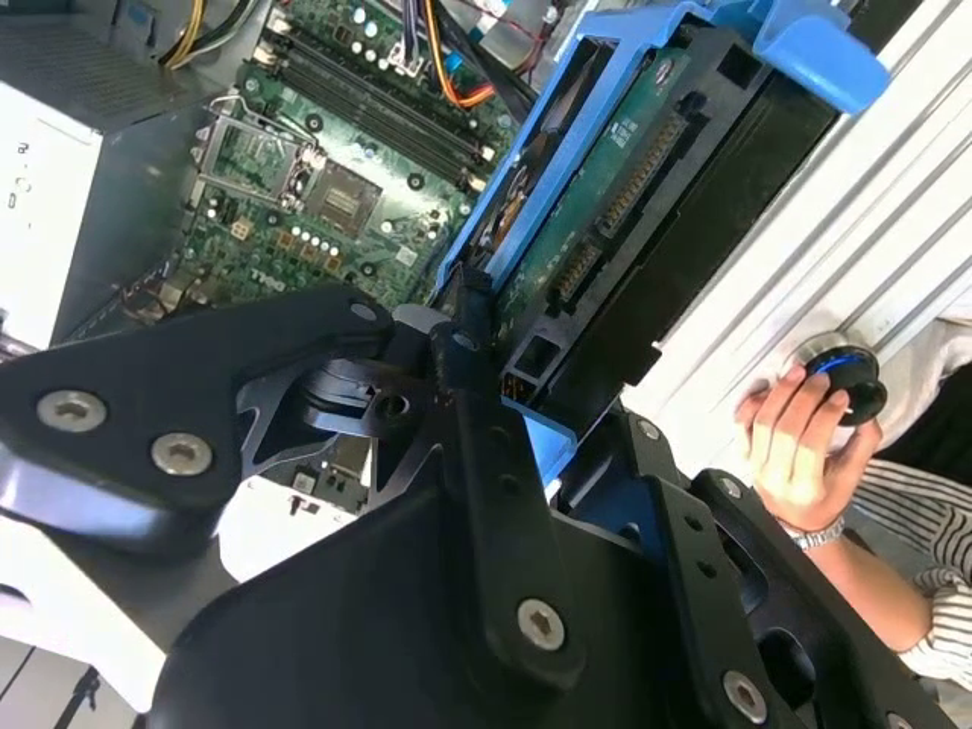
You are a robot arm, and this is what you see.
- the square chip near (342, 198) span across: 4.0 centimeters
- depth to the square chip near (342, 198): 41.8 centimeters
